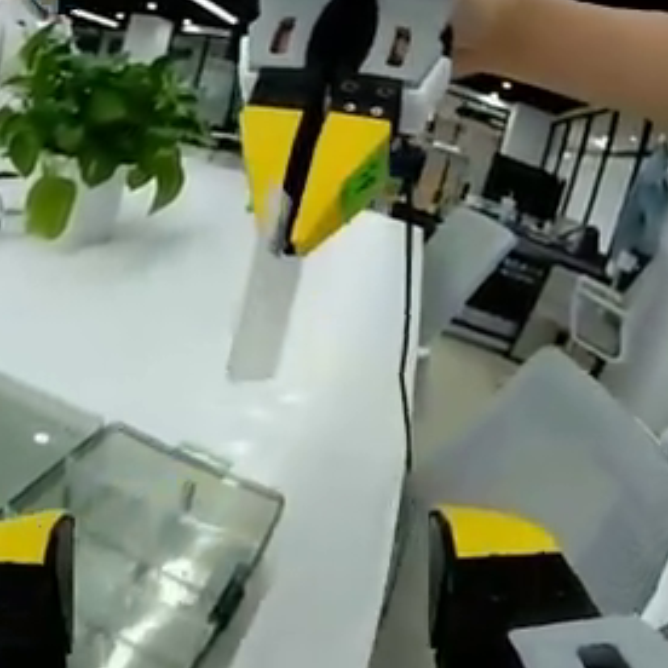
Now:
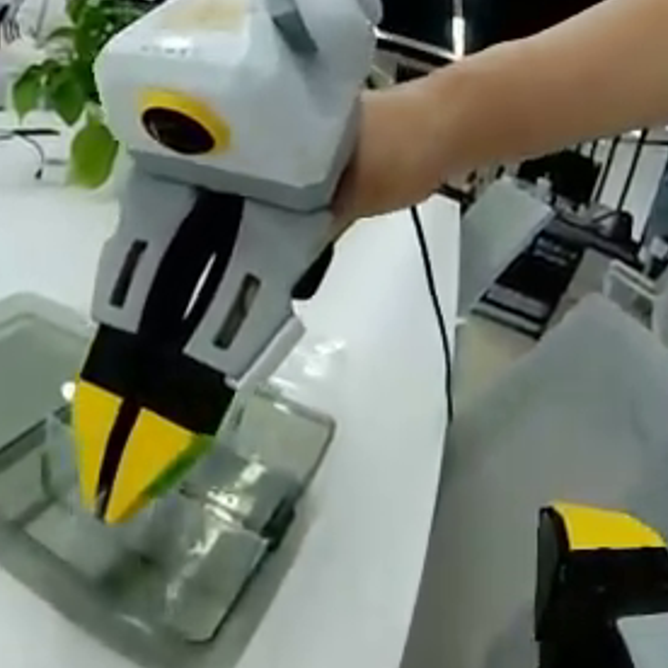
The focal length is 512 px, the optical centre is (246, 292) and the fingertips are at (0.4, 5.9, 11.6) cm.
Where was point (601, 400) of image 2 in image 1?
[554, 462]
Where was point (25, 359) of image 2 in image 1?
out of view
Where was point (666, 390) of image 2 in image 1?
[622, 455]
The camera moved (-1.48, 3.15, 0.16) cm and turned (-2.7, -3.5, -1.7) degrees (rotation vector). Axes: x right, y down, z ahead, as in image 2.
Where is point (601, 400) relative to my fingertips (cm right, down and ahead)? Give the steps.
Match in image 1: (554, 462)
Lens distortion: too large to triangulate
Depth ≈ 25.3 cm
Right of the camera ≈ 21.8 cm
Down from the camera ≈ 6.6 cm
From the fingertips = (right, down, depth) - fingertips = (21.8, 6.6, 25.3) - (0.4, 5.9, 11.6) = (21.4, 0.7, 13.7) cm
Would the fingertips close on that exact spot? no
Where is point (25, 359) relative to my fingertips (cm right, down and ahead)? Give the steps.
Match in image 1: out of view, so can't triangulate
Depth ≈ 28.8 cm
Right of the camera ≈ -13.4 cm
Down from the camera ≈ 4.0 cm
From the fingertips = (right, down, depth) - fingertips = (-13.4, 4.0, 28.8) - (0.4, 5.9, 11.6) = (-13.8, -1.9, 17.2) cm
Would the fingertips close on that exact spot? no
